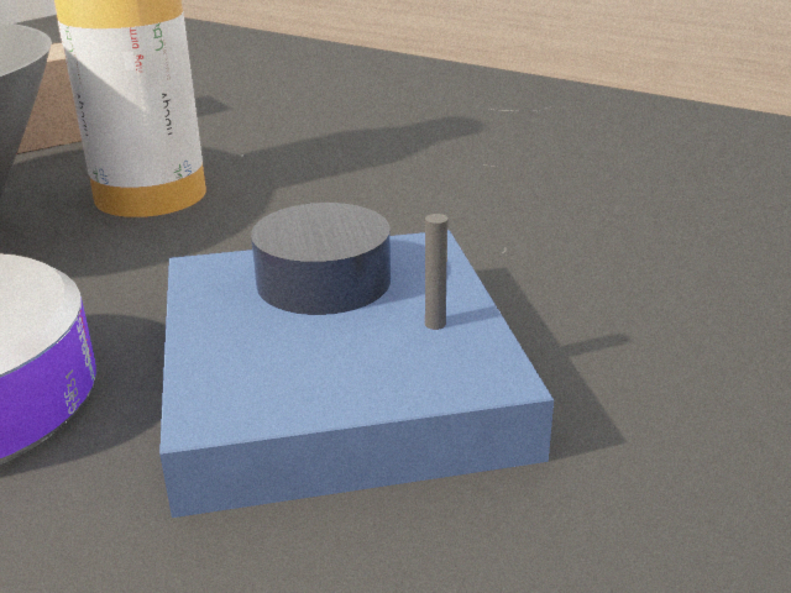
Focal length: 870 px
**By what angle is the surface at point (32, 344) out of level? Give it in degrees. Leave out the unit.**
44

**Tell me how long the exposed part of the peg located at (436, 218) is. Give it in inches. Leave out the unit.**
1.4

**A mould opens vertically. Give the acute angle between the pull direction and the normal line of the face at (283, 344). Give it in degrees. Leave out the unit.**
0

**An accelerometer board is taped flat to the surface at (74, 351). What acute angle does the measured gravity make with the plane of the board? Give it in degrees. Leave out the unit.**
0

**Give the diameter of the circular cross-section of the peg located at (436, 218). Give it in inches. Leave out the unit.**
0.3

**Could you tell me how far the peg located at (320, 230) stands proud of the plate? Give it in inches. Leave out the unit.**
0.8

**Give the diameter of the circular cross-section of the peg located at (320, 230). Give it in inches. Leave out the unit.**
1.8

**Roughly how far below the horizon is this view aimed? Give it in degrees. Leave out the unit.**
29

